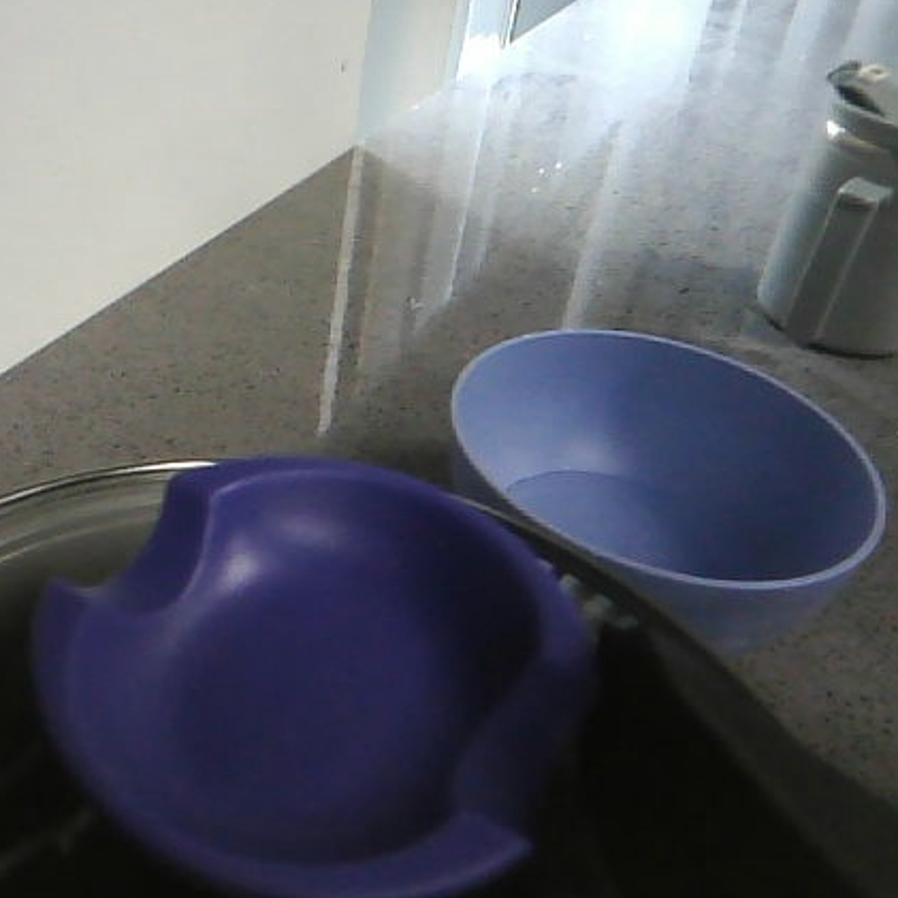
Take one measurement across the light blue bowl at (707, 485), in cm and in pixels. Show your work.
True size ≈ 15.0 cm
Edge pixels: (483, 354), (849, 576)
Size in the image = √((849 - 483)² + (576 - 354)²) = 428 px
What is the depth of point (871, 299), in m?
0.548
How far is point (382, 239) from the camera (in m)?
0.627
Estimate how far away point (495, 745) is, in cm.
11.3
